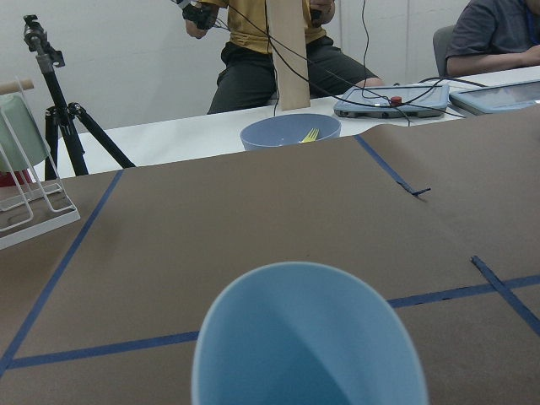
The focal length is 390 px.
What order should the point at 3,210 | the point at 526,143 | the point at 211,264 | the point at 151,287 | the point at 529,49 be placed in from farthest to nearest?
the point at 529,49, the point at 526,143, the point at 3,210, the point at 211,264, the point at 151,287

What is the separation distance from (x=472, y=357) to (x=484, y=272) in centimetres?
10.1

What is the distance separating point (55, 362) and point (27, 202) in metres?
0.26

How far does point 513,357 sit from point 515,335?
2.2 cm

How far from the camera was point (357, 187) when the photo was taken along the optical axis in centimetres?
48.3

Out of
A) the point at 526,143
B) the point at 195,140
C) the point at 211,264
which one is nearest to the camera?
the point at 211,264

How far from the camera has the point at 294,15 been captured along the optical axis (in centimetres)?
100.7

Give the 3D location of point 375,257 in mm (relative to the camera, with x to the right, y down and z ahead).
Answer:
(95, 48, 355)

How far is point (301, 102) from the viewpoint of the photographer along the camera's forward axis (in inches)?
43.08

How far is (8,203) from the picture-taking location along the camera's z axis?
465 millimetres

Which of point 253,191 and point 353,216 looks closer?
point 353,216

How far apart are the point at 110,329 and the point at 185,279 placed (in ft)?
0.23

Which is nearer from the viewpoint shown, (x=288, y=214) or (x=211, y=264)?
(x=211, y=264)

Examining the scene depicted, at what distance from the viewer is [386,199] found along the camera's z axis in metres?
0.45

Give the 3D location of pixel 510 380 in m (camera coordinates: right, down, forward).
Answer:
(0.147, 0.107, 0.238)

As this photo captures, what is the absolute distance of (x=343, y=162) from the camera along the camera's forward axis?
55.6 cm

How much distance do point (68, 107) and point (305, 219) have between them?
22.53 inches

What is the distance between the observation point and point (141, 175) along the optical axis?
53.4cm

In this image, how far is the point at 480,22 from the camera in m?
1.21

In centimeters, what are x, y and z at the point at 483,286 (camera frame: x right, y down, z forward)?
(17.1, 6.6, 31.6)

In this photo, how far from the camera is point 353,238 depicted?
384 mm

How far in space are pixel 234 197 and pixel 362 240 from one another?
0.17 meters

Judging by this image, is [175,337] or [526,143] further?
[526,143]
